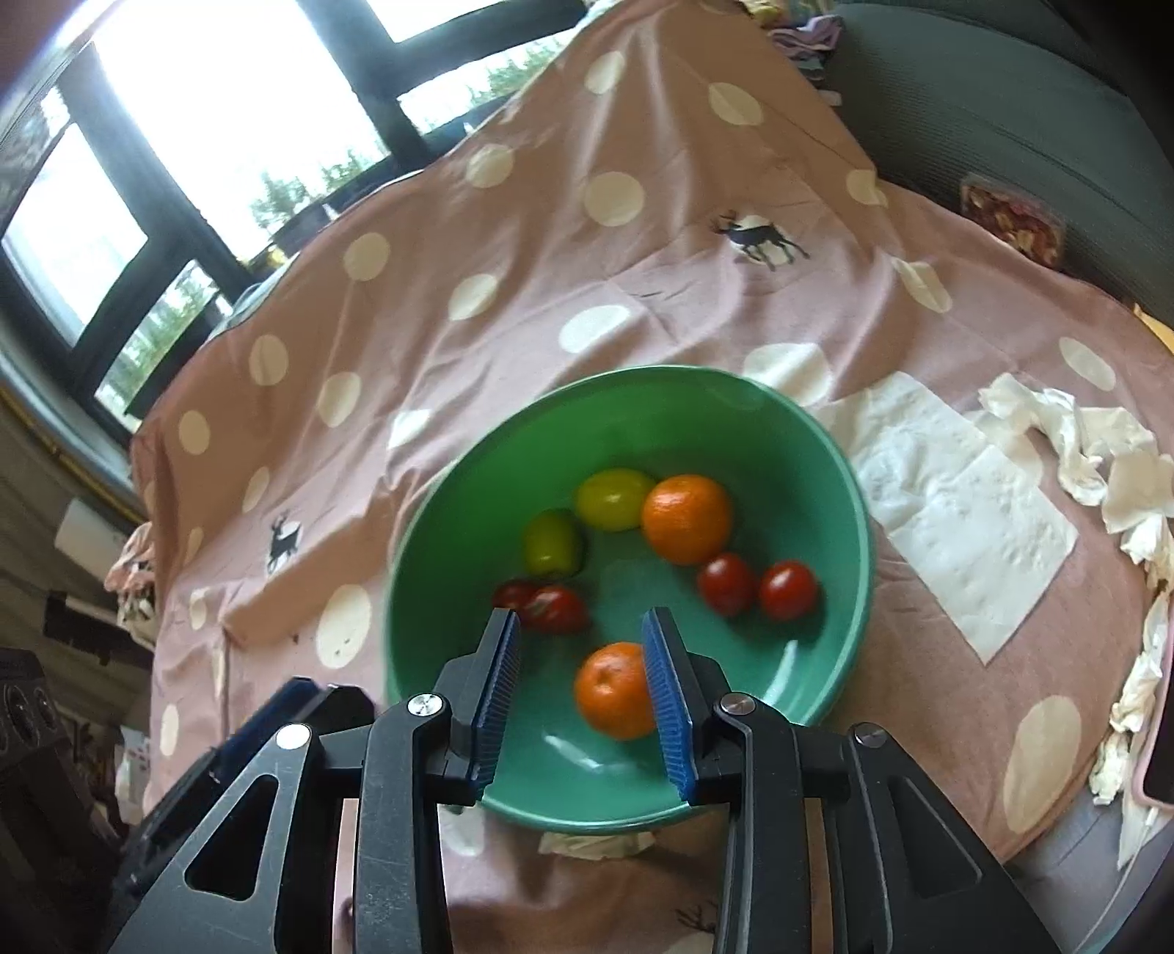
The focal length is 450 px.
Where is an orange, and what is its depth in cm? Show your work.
Location: (687, 518)
Edge pixels: (641, 522), (731, 517)
Size in the image = sqrt((731 - 641)^2 + (522 - 517)^2) = 90 px
True size ≈ 4.4 cm
Distance from the camera = focal length * true size / size in the image = 450 * 4.4 / 90 = 22.0 cm
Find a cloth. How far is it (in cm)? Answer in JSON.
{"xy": [560, 249], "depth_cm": 44.8}
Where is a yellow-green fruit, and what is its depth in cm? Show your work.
Location: (609, 501)
Edge pixels: (600, 529), (623, 468)
Size in the image = sqrt((623 - 600)^2 + (529 - 468)^2) = 65 px
True size ≈ 3.6 cm
Distance from the camera = focal length * true size / size in the image = 450 * 3.6 / 65 = 24.9 cm
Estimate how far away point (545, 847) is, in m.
0.152
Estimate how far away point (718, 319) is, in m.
0.324
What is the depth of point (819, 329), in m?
0.295
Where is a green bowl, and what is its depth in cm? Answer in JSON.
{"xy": [662, 422], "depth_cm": 23.3}
